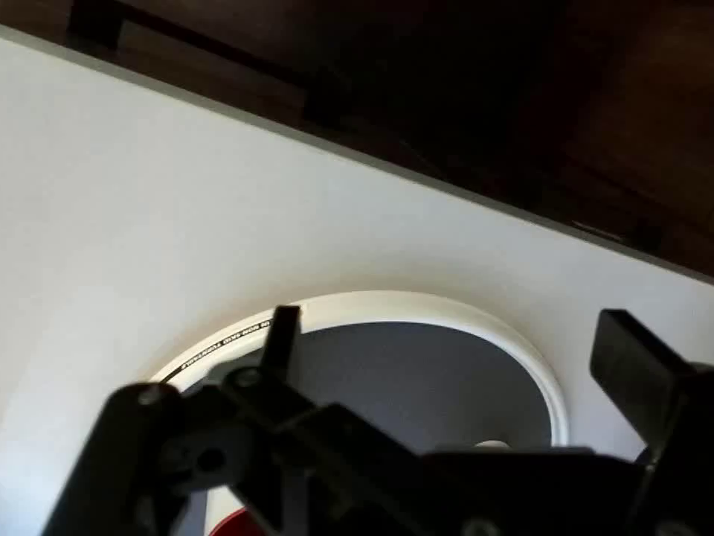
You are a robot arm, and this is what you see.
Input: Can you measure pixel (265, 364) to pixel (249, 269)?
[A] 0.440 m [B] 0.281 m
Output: [B]
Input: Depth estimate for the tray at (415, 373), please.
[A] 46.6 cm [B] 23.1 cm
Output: [A]
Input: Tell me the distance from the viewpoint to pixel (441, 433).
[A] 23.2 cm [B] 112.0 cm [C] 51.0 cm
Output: [C]
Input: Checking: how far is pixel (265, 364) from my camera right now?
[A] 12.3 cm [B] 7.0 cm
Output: [A]
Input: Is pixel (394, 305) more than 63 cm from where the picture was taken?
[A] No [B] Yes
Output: [A]
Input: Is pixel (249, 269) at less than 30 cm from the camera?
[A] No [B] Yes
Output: [A]
